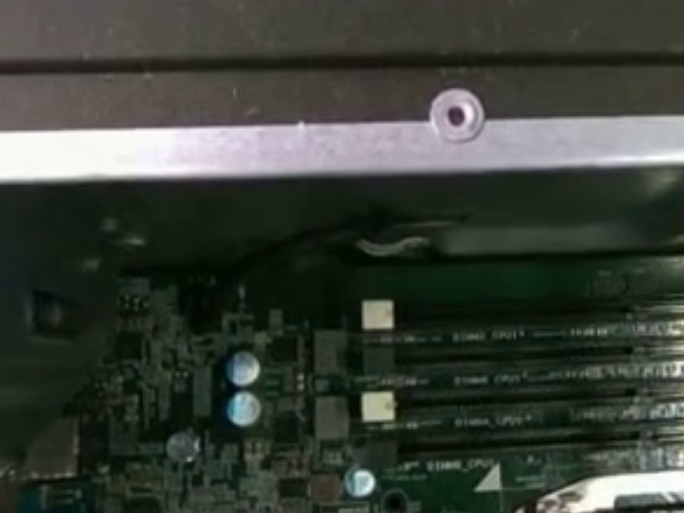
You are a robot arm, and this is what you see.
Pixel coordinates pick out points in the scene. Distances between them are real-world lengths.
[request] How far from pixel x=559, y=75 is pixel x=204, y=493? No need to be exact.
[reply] Roughly 166 millimeters.
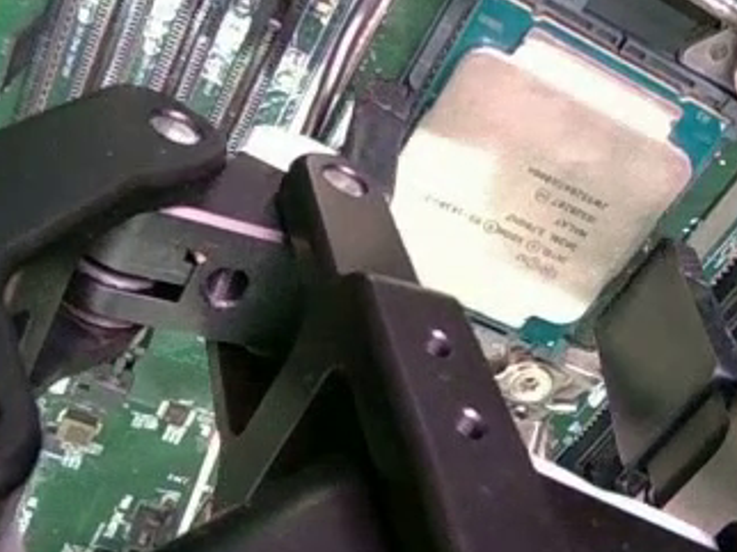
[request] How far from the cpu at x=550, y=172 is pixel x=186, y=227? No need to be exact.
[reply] Roughly 64 millimeters.
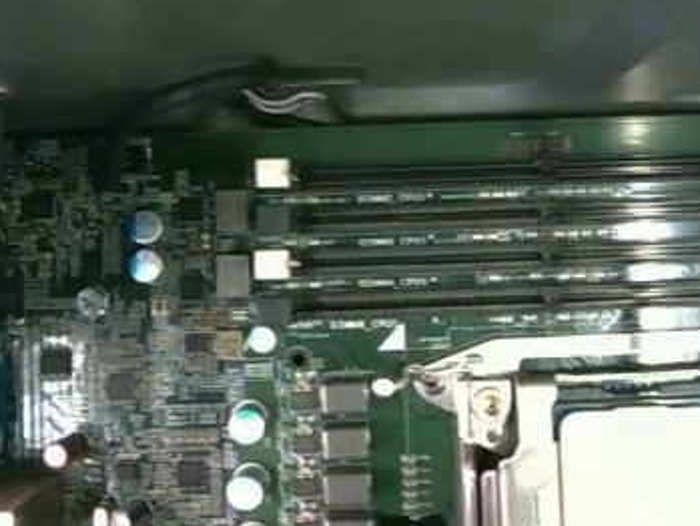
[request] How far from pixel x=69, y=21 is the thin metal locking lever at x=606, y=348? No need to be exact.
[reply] Roughly 142 millimeters.
